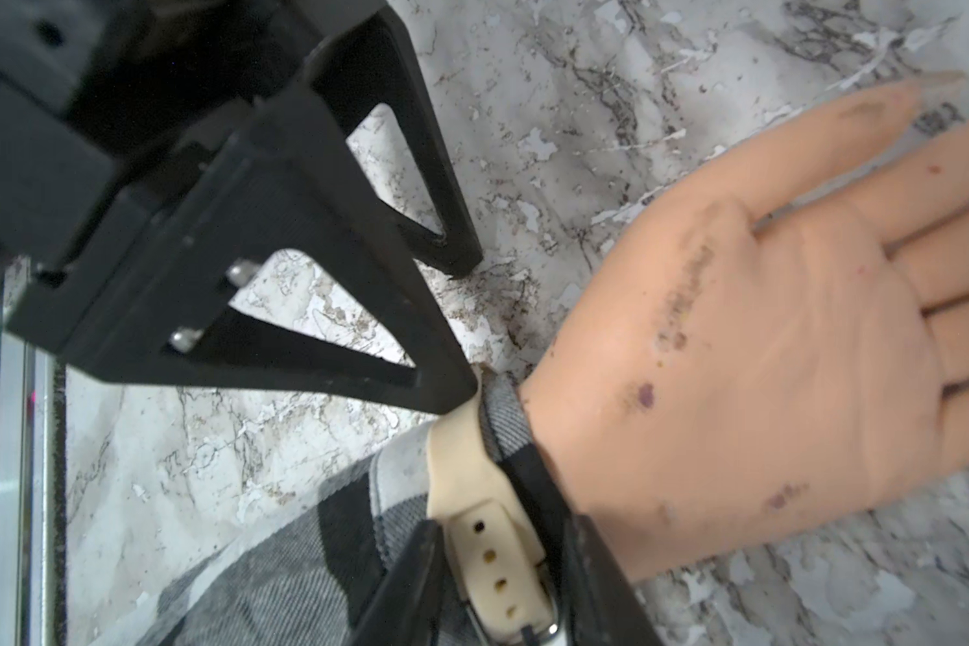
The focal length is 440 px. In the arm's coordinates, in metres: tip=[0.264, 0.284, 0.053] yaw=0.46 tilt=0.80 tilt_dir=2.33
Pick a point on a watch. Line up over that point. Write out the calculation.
Watch: at (487, 559)
Where the gripper would land: (494, 547)
Error right in the image ≈ -0.001 m
Error up in the image ≈ -0.002 m
Image right, in the arm's axes = (cos(yaw), sin(yaw)) = (cos(0.46), sin(0.46)) = (0.896, 0.444)
Image up, in the arm's axes = (-sin(yaw), cos(yaw)) = (-0.444, 0.896)
Move = error right × image right + error up × image up = -0.001 × (0.896, 0.444) + (-0.002) × (-0.444, 0.896) = (0.000, -0.002) m
Goal = tip + move = (0.264, 0.284) + (0.000, -0.002) = (0.264, 0.282) m
Distance to move = √(0.000² + (-0.002)²) = 0.002 m
Lined up already (within 0.02 m)? 0.002 < 0.02, so yes
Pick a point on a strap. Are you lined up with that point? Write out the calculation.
Strap: at (458, 451)
Where the gripper would land: (494, 547)
Error right in the image ≈ -0.007 m
Error up in the image ≈ 0.019 m
Image right, in the arm's axes = (cos(yaw), sin(yaw)) = (cos(0.46), sin(0.46)) = (0.896, 0.444)
Image up, in the arm's axes = (-sin(yaw), cos(yaw)) = (-0.444, 0.896)
Move = error right × image right + error up × image up = -0.007 × (0.896, 0.444) + 0.019 × (-0.444, 0.896) = (-0.015, 0.014) m
Goal = tip + move = (0.264, 0.284) + (-0.015, 0.014) = (0.249, 0.298) m
Distance to move = √((-0.015)² + 0.014²) = 0.021 m
Lined up (within 0.02 m)? 0.021 ≥ 0.02, so no
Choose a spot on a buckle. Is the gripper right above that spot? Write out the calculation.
Buckle: at (530, 635)
Where the gripper would land: (494, 547)
Error right in the image ≈ 0.007 m
Error up in the image ≈ -0.015 m
Image right, in the arm's axes = (cos(yaw), sin(yaw)) = (cos(0.46), sin(0.46)) = (0.896, 0.444)
Image up, in the arm's axes = (-sin(yaw), cos(yaw)) = (-0.444, 0.896)
Move = error right × image right + error up × image up = 0.007 × (0.896, 0.444) + (-0.015) × (-0.444, 0.896) = (0.013, -0.010) m
Goal = tip + move = (0.264, 0.284) + (0.013, -0.010) = (0.277, 0.274) m
Distance to move = √(0.013² + (-0.010)²) = 0.016 m
Lined up (within 0.02 m)? 0.016 < 0.02, so yes
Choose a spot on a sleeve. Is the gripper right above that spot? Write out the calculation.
Sleeve: at (271, 586)
Where the gripper would land: (494, 547)
Error right in the image ≈ -0.053 m
Error up in the image ≈ -0.010 m
Image right, in the arm's axes = (cos(yaw), sin(yaw)) = (cos(0.46), sin(0.46)) = (0.896, 0.444)
Image up, in the arm's axes = (-sin(yaw), cos(yaw)) = (-0.444, 0.896)
Move = error right × image right + error up × image up = -0.053 × (0.896, 0.444) + (-0.010) × (-0.444, 0.896) = (-0.043, -0.032) m
Goal = tip + move = (0.264, 0.284) + (-0.043, -0.032) = (0.221, 0.252) m
Distance to move = √((-0.043)² + (-0.032)²) = 0.054 m
Lined up (within 0.02 m)? 0.054 ≥ 0.02, so no
